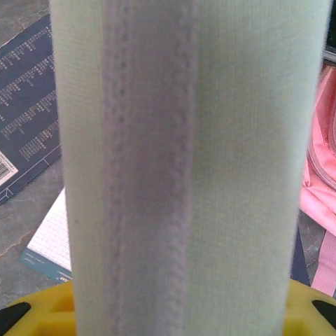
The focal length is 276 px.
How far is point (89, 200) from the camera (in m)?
0.052
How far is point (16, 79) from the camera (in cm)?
30.2
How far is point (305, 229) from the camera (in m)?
0.361
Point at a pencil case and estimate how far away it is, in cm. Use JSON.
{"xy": [191, 168], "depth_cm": 4.8}
